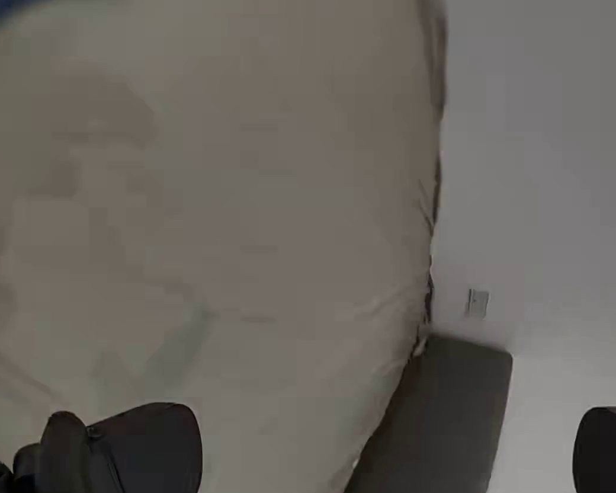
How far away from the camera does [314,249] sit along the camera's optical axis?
0.595 meters

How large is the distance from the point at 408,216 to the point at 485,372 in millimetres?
988

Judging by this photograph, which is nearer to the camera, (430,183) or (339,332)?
(339,332)

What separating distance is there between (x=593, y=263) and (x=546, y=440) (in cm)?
88.0

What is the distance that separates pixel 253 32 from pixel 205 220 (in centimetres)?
22.0

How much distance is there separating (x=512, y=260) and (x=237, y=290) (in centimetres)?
127.4

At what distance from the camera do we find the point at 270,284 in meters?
0.519

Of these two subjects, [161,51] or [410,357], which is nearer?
[161,51]

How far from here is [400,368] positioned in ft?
4.477

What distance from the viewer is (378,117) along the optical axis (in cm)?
63.3

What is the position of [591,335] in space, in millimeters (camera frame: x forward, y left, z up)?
(1140, -1289, -434)

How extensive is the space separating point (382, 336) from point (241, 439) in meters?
0.630

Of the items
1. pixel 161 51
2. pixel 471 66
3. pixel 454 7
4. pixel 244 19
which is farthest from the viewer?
pixel 471 66

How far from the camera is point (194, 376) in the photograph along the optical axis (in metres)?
0.426

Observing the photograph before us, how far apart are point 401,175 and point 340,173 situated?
287 millimetres

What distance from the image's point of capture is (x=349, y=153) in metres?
0.590

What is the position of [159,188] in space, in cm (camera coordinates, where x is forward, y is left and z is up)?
(32.5, 15.3, 5.7)

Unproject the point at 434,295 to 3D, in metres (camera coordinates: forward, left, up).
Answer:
(1.631, -0.642, -0.258)

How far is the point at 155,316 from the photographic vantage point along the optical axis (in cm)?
36.0

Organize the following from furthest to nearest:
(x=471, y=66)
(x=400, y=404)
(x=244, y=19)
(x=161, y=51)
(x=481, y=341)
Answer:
(x=481, y=341), (x=400, y=404), (x=471, y=66), (x=244, y=19), (x=161, y=51)

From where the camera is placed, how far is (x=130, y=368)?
13.40 inches

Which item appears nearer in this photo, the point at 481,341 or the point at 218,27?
the point at 218,27

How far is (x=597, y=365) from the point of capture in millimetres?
1162
